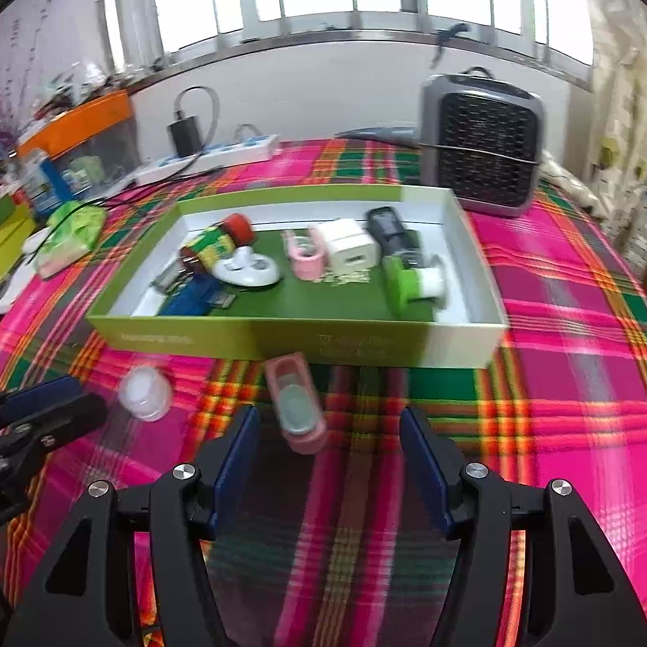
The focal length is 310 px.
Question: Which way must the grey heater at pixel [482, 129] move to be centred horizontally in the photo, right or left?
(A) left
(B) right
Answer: (A) left

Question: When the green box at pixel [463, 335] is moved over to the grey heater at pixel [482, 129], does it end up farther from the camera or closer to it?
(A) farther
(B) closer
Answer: (A) farther

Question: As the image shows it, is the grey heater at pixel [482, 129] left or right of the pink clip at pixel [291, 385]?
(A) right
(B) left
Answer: (A) right

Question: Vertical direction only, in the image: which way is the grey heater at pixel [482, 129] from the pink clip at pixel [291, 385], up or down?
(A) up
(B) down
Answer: (A) up

